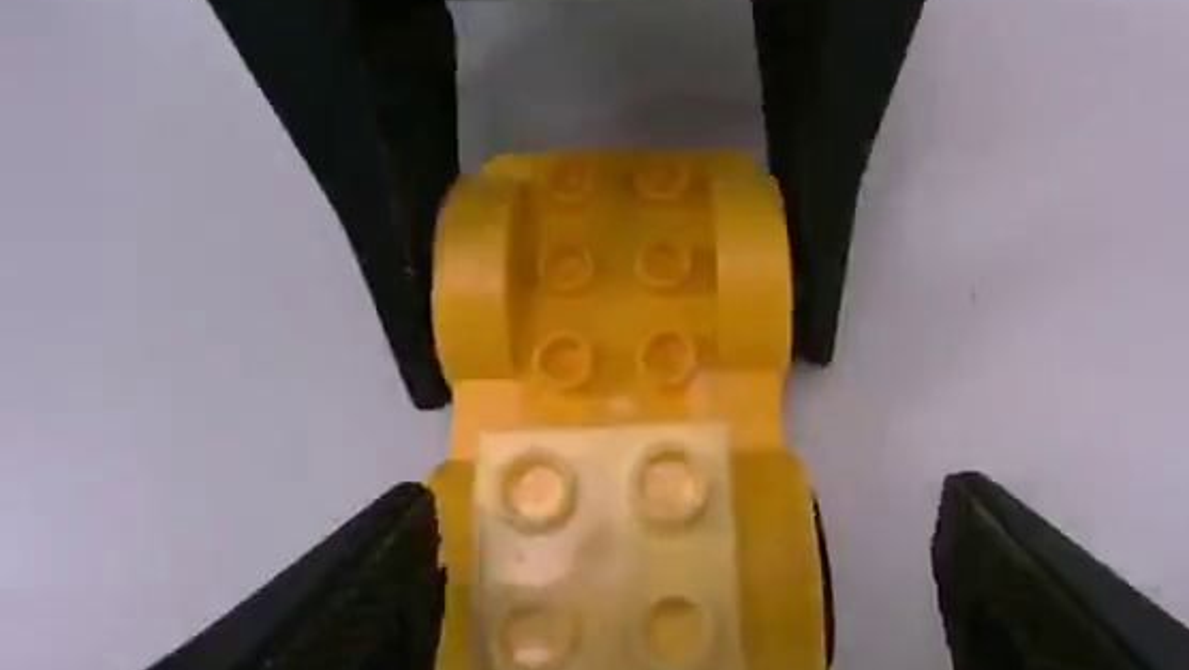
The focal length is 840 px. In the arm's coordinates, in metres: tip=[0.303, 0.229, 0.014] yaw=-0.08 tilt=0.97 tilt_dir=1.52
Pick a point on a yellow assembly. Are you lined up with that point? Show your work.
Yellow assembly: pixel (634, 559)
Spot straight below the gripper: (697, 540)
Gap right in the picture ≈ -0.008 m
Gap up in the picture ≈ -0.003 m
Picture right, in the arm's axes = (cos(yaw), sin(yaw)) = (cos(-0.08), sin(-0.08)) = (0.997, -0.080)
Picture up, in the arm's axes = (-sin(yaw), cos(yaw)) = (0.080, 0.997)
Move = gap right × picture right + gap up × picture up = -0.008 × (0.997, -0.080) + (-0.003) × (0.080, 0.997) = (-0.008, -0.002) m
Target = tip + move = (0.303, 0.229) + (-0.008, -0.002) = (0.295, 0.227) m
Distance to move = √((-0.008)² + (-0.002)²) = 0.008 m
Lined up (within 0.02 m)? 0.008 < 0.02, so yes
